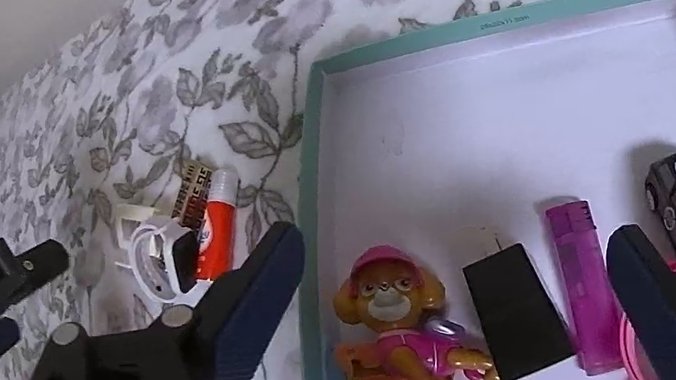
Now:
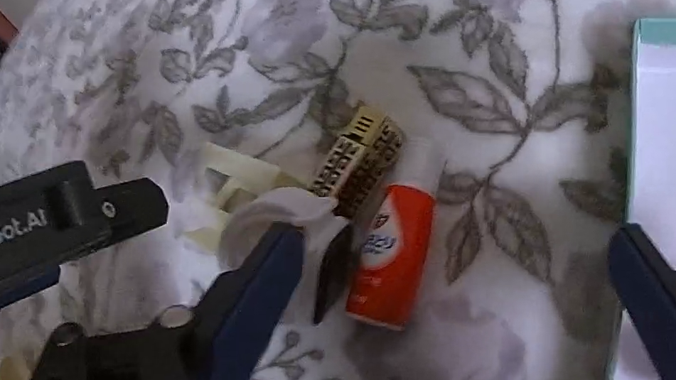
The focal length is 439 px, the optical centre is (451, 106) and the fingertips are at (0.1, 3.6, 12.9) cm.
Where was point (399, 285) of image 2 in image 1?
[216, 258]
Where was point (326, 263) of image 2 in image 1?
[182, 255]
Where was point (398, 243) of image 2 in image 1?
[211, 234]
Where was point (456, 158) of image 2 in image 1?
[244, 177]
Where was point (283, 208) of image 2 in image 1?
[150, 228]
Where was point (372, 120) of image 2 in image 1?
[193, 166]
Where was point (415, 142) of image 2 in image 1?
[219, 173]
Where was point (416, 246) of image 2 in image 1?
[222, 235]
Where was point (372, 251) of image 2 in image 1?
[201, 241]
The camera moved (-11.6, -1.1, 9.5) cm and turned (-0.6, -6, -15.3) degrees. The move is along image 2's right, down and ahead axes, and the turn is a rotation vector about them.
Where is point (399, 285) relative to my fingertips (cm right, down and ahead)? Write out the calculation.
Same point in image 1: (216, 258)
Lens distortion: too large to triangulate
Estimated depth ≈ 14.0 cm
Right of the camera ≈ -1.8 cm
Down from the camera ≈ 6.1 cm
From the fingertips = (right, down, depth) - fingertips = (-1.8, 6.1, 14.0) - (0.1, 3.6, 12.9) = (-1.9, 2.5, 1.1) cm
Between the fingers? no
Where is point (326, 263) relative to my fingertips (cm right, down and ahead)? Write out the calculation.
Same point in image 1: (182, 255)
Lens distortion: too large to triangulate
Estimated depth ≈ 13.6 cm
Right of the camera ≈ -4.2 cm
Down from the camera ≈ 5.2 cm
From the fingertips = (right, down, depth) - fingertips = (-4.2, 5.2, 13.6) - (0.1, 3.6, 12.9) = (-4.3, 1.6, 0.7) cm
Between the fingers? maybe
